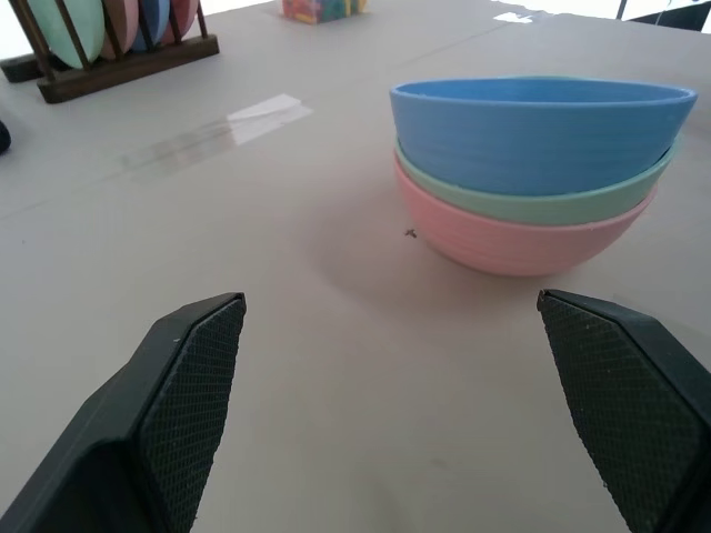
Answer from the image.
Q: In this picture, how far from the camera is the pink bowl at x=511, y=239? Roughly is fine. If something is missing from the image, reply absent.
A: roughly 193 millimeters
Q: At which pixel can you see a green bowl, and how far away, in millimetres? If something is missing from the image, reply absent.
A: x=533, y=205, 179 millimeters
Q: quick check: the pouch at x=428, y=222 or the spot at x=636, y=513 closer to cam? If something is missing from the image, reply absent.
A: absent
